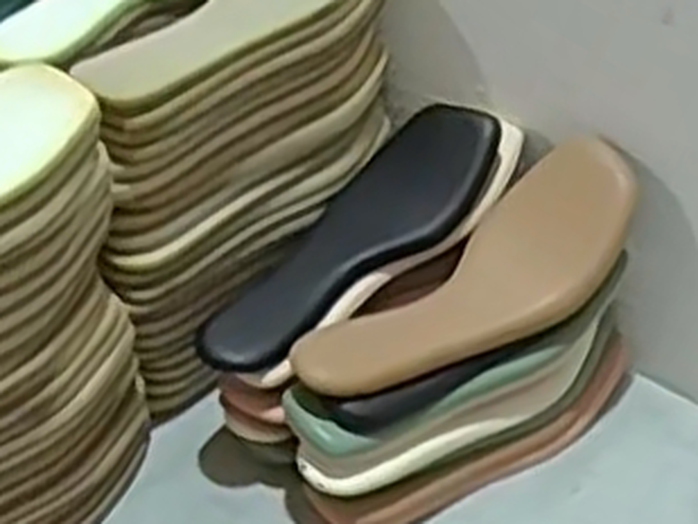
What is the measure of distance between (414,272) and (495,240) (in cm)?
5.2

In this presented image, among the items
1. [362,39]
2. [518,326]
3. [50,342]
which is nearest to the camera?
[50,342]

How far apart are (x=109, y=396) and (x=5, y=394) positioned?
81 mm

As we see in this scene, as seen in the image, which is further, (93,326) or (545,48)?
(545,48)

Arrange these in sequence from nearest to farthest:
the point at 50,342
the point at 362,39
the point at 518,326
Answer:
the point at 50,342 < the point at 518,326 < the point at 362,39

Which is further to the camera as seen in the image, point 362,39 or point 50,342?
point 362,39

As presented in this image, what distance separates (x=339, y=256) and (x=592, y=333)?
0.519ft

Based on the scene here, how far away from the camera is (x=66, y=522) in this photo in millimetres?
748

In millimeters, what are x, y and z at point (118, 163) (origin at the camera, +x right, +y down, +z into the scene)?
(-127, -54, 717)

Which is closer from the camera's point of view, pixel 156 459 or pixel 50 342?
pixel 50 342

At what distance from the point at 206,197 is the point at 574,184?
217 mm

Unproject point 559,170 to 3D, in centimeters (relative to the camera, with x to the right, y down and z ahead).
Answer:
(12.4, -5.4, 78.6)

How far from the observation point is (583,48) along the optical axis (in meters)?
0.766

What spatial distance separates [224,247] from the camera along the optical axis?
0.793 m

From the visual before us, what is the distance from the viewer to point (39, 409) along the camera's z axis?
0.691m

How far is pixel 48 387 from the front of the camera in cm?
69.1

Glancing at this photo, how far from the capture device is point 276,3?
79.9 centimetres

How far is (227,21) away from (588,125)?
22.3 cm

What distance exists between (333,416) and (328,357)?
0.033 meters

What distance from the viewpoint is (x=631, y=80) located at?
75.1 cm

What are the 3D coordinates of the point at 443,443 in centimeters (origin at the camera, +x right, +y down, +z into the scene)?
(5.5, 10.5, 75.3)

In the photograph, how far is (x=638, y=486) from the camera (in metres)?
0.777

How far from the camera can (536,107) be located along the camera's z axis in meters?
0.814
